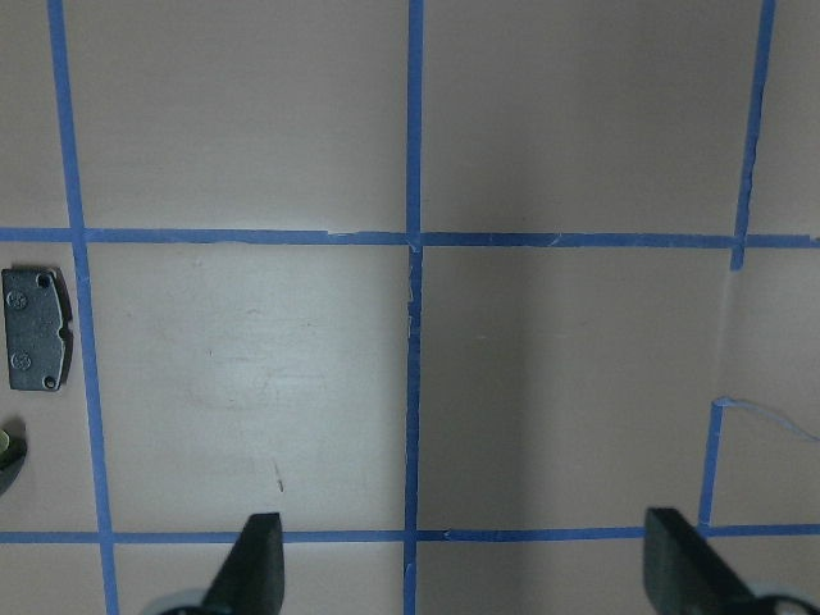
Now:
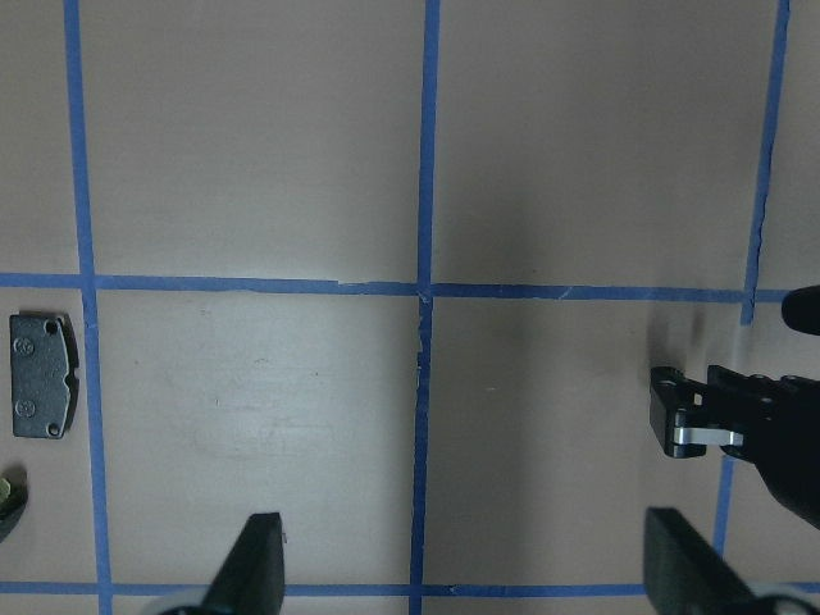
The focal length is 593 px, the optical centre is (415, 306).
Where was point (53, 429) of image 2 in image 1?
[49, 382]
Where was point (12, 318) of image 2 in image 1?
[4, 272]
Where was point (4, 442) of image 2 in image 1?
[2, 395]
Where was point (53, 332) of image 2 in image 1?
[45, 285]
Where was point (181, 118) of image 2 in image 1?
[165, 67]
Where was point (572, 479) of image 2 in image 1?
[562, 426]
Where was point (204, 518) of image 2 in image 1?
[201, 468]
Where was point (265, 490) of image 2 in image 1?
[261, 439]
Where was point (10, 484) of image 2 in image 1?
[9, 436]
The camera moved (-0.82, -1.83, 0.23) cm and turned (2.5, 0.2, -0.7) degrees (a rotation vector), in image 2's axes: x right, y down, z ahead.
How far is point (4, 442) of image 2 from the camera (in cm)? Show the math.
Match in image 1: (2, 395)
Lens distortion: small
Corrected for the turn = (2, 395) rotated by (-2.5, -0.2, 0.7) degrees = (-5, 417)
Disparity in y = 417 - 442 = -25 px
Pixels from centre = 417 - 306 = 111 px
Depth = (focal length * move down - pixels from centre * move ahead) / disparity = (593 * (-1.83) - 111 * 0.23) / (-25) = (-1085.19 - 25.53) / (-25) = -1110.72 / (-25) = 44.4 cm
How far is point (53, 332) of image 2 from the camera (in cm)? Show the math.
Match in image 1: (45, 285)
Lens distortion: small
Corrected for the turn = (45, 285) rotated by (-2.5, -0.2, 0.7) degrees = (43, 306)
Disparity in y = 306 - 332 = -26 px
Pixels from centre = 306 - 306 = 0 px
Depth = (focal length * move down - pixels from centre * move ahead) / disparity = (593 * (-1.83) - 0 * 0.23) / (-26) = (-1085.19 - 0) / (-26) = -1085.19 / (-26) = 41.7 cm
